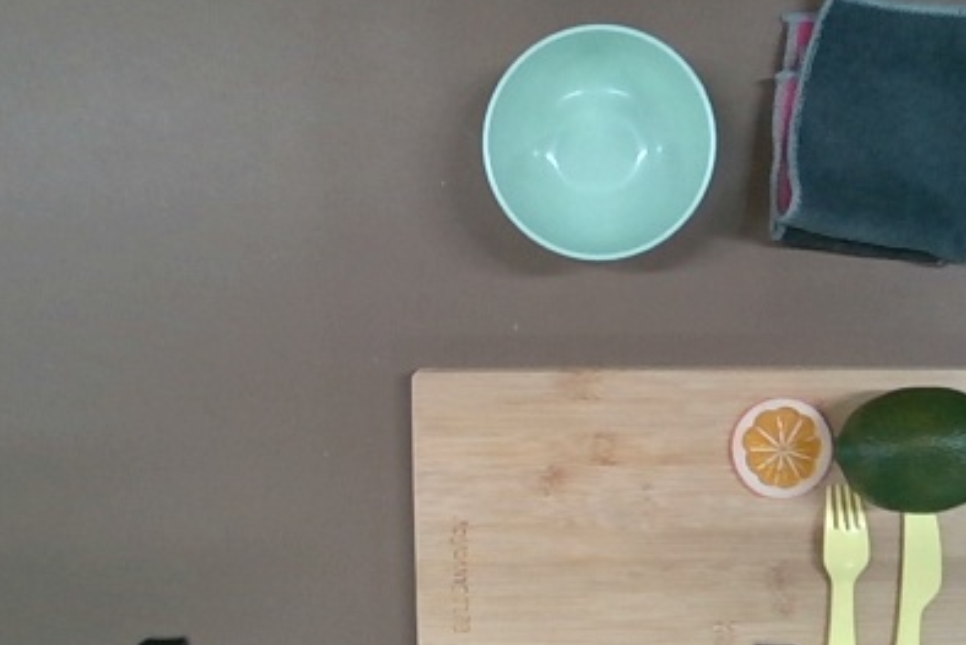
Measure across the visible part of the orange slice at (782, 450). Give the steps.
True span ≈ 5.6 cm
Edges: (782, 398), (782, 496)
Apparent span = 496 - 398 = 98 px
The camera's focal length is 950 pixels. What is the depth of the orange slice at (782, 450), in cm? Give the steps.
Depth = focal length · true span / apparent span = 950 · 5.6 / 98 = 54.3 cm
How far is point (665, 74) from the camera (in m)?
0.490
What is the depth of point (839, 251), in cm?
53.8
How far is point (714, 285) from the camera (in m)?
0.546
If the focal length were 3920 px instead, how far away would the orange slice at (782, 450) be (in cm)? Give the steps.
Depth = focal length · true span / apparent span = 3920 · 5.6 / 98 = 224.0 cm
